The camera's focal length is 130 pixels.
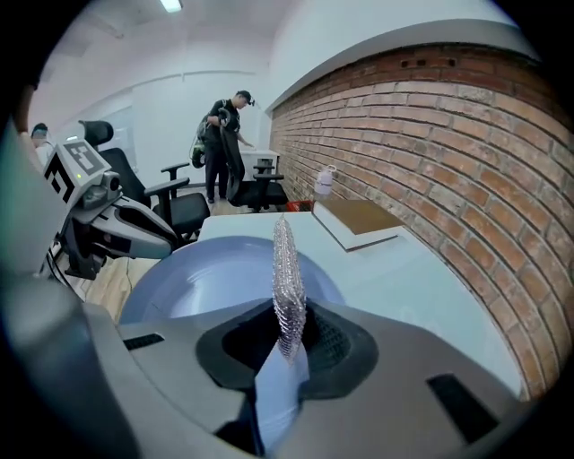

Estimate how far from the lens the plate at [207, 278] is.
171 millimeters.
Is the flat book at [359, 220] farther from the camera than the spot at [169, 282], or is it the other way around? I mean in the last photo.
The flat book at [359, 220].
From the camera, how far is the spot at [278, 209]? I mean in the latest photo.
1780 millimeters.
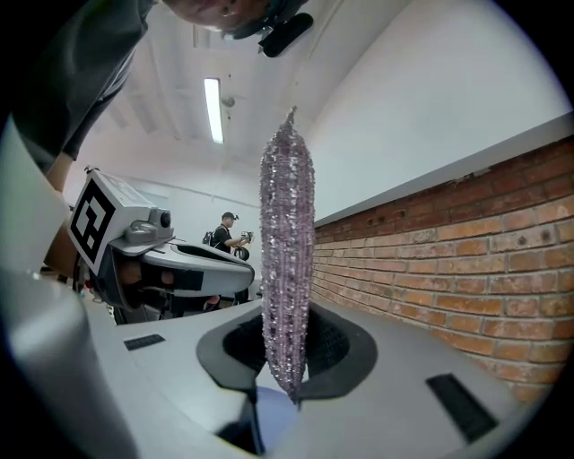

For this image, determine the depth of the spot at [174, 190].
2491 millimeters.
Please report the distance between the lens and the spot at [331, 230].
1088 millimeters.
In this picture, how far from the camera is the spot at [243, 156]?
2666 millimeters.
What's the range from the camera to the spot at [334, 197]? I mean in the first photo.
782 millimeters.
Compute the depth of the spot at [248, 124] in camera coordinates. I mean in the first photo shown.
1927 millimeters.
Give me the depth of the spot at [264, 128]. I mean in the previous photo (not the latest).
2035 millimeters.
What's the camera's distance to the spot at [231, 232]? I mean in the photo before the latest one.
270 millimeters.
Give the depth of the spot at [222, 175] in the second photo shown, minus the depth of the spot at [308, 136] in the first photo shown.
1977 millimeters.
